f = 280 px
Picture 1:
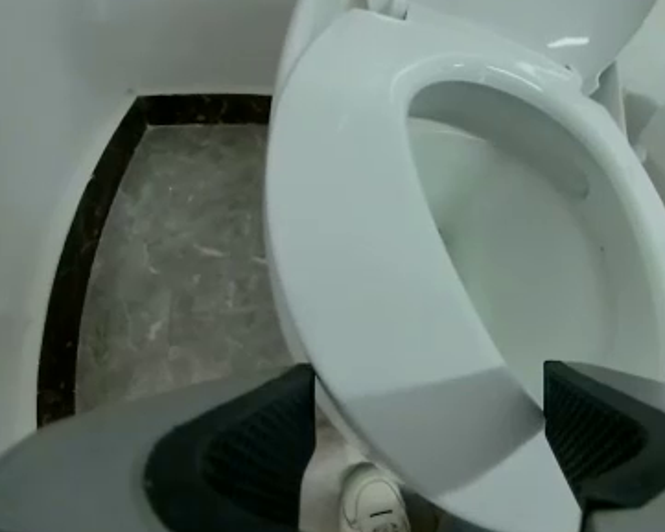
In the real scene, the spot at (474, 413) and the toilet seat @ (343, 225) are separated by 0.092 m, point to point.
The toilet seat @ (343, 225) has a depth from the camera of 0.119 m.
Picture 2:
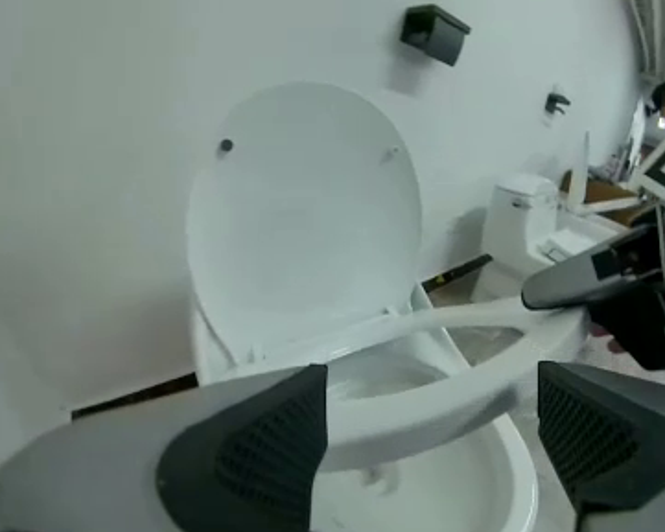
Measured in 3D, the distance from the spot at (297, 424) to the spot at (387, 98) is 0.818 m.
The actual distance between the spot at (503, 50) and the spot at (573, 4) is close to 0.855 m.
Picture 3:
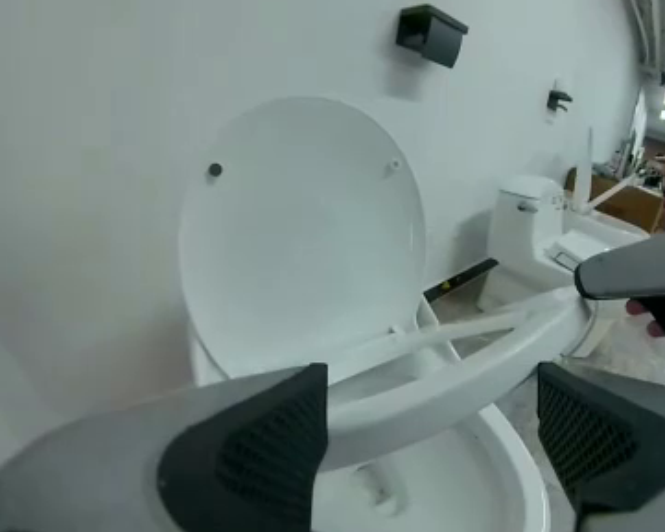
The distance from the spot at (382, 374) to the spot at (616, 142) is 4.565 m.
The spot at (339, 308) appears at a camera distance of 0.455 m.
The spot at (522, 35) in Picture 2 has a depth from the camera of 0.747 m.
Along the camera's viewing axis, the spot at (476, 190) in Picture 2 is 1.114 m out.
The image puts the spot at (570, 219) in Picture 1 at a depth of 0.254 m.
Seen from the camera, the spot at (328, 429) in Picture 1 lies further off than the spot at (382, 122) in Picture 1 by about 0.273 m.
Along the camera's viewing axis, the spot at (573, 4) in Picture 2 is 0.733 m out.
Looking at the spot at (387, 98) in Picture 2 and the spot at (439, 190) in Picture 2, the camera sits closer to the spot at (387, 98) in Picture 2.
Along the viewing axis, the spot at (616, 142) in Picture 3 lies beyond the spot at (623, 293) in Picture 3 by 2.173 m.
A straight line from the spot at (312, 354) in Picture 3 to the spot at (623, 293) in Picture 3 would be 0.424 m long.
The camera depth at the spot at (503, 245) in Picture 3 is 0.949 m.
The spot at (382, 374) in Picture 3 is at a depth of 0.472 m.
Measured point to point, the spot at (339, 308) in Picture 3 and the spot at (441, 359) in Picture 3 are 0.196 m apart.
